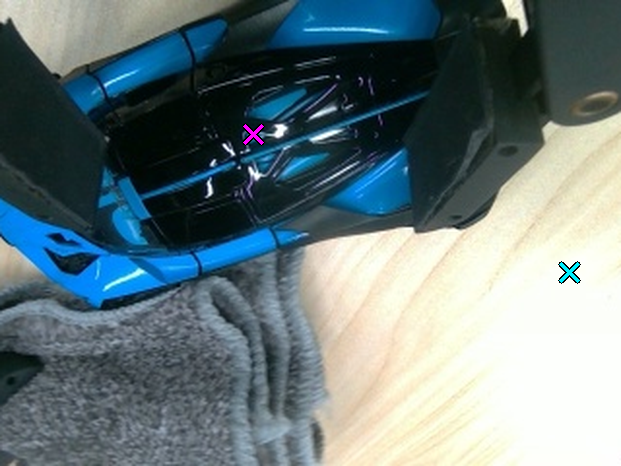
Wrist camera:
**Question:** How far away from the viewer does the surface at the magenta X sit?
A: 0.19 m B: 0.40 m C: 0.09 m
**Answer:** C

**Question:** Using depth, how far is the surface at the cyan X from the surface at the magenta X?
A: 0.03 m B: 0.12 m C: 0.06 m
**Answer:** B

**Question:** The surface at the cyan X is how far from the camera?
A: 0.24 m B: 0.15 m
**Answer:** B

